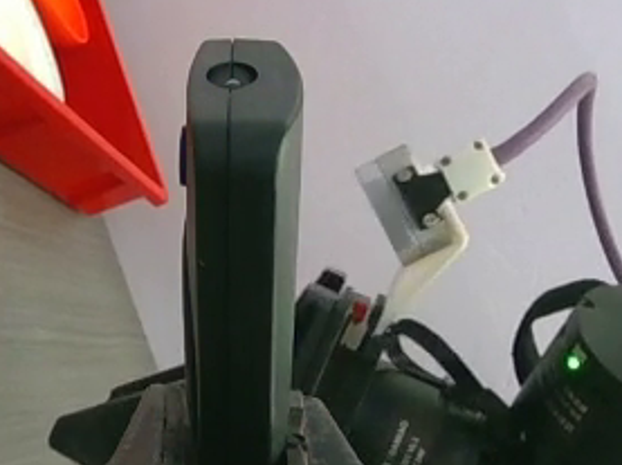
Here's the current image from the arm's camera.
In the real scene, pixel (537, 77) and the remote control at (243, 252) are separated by 83.5 centimeters, point to point.
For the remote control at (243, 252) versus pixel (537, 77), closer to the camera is the remote control at (243, 252).
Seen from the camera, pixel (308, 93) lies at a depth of 91.1 centimeters.
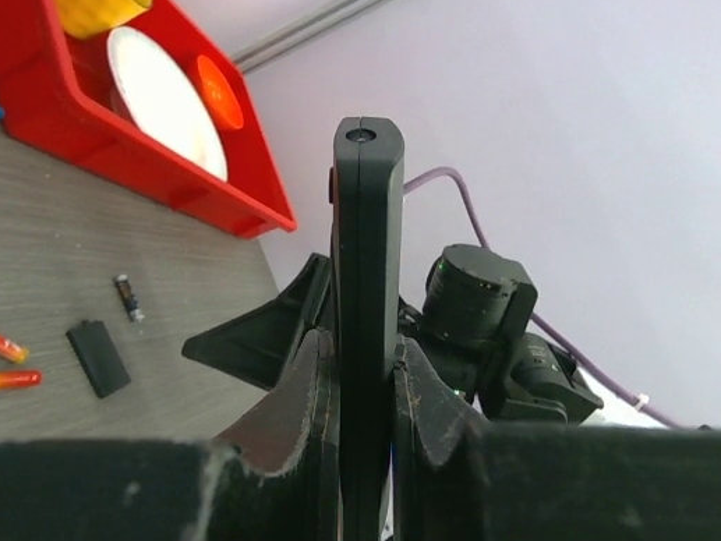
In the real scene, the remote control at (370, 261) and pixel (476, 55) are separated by 84.7 centimeters, point to point.
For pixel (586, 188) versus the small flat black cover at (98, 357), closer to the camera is the small flat black cover at (98, 357).
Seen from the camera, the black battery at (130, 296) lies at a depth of 48.7 centimeters.
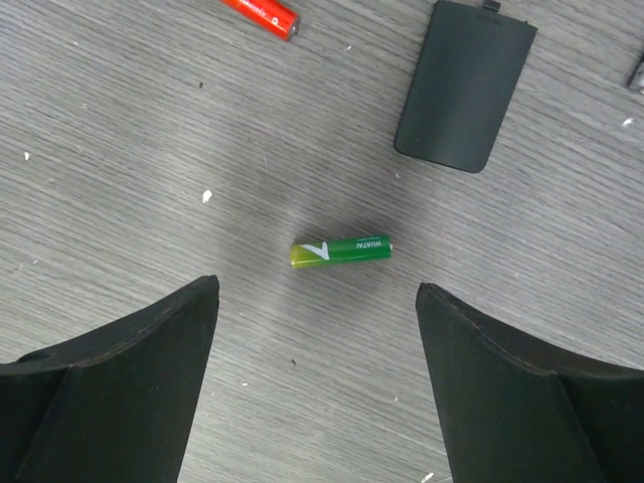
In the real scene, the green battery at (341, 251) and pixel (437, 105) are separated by 6.8 centimeters, point to point.
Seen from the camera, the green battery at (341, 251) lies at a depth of 16.4 centimeters.
